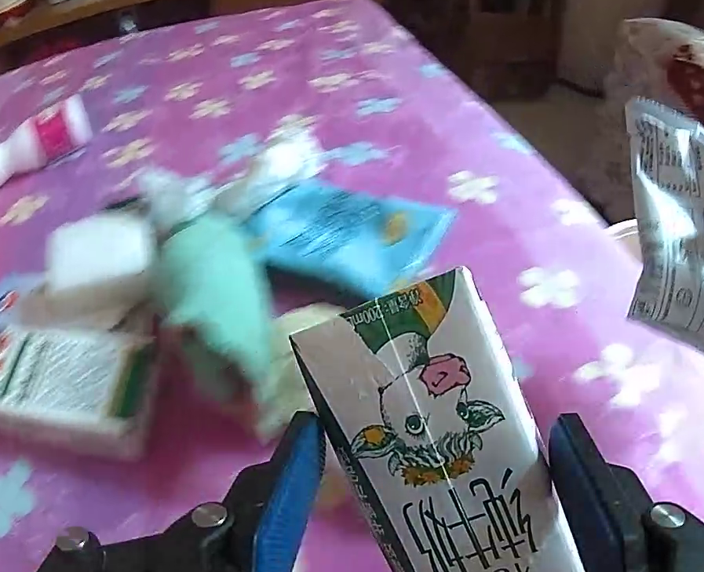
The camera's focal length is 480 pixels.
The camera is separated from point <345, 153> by 0.376m.
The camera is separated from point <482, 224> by 0.321m.
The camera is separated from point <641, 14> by 1.253m.
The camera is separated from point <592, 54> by 1.403m.
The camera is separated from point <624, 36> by 0.766m.
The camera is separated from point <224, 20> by 0.648m.
